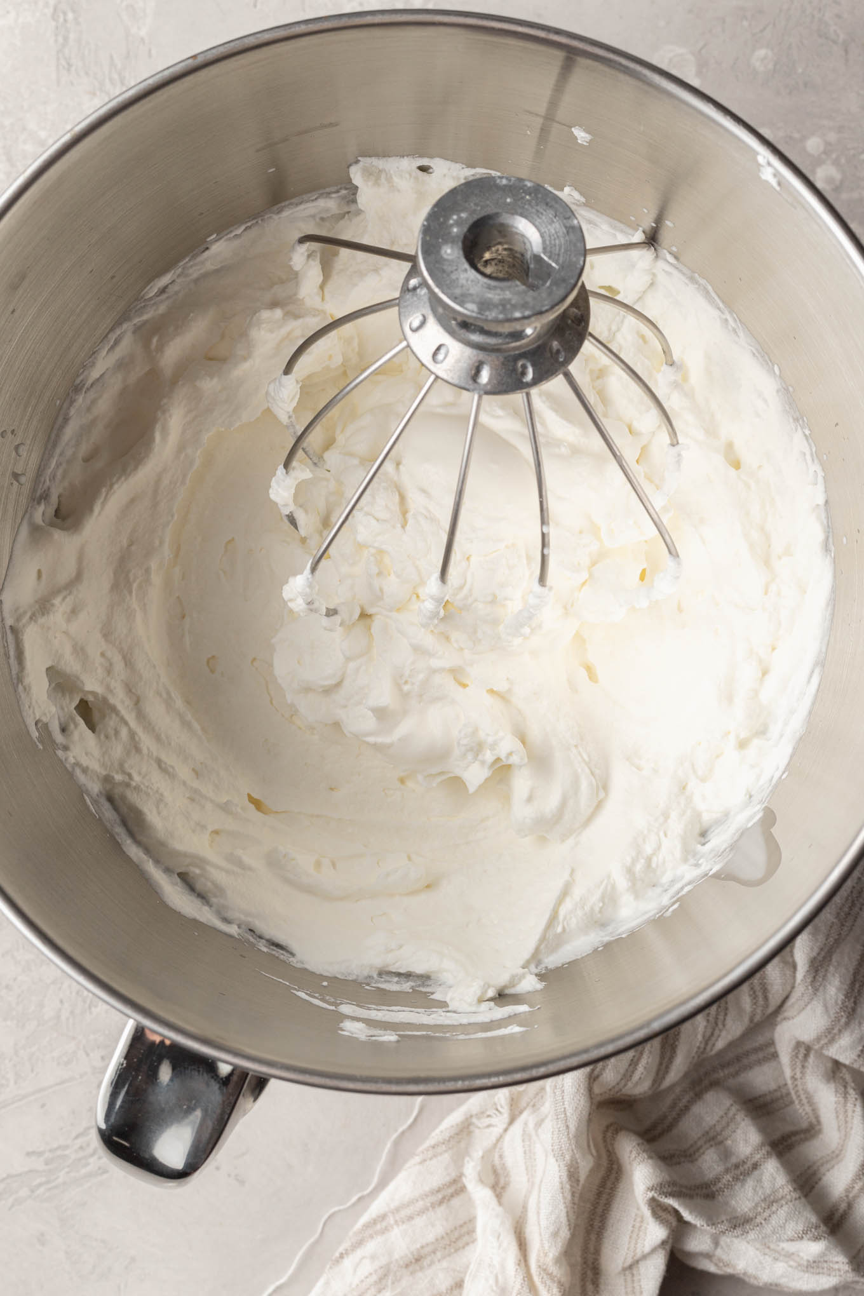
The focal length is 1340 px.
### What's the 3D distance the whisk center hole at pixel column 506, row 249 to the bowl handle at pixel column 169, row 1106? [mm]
Around 224mm.

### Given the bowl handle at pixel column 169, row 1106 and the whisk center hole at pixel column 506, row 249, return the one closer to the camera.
The whisk center hole is the nearer one.

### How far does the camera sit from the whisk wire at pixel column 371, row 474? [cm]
31.2cm, roughly.

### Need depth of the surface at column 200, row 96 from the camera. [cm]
Close to 32.7cm.

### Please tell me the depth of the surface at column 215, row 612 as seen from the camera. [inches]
Looks like 15.9in.

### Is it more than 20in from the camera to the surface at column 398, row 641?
No

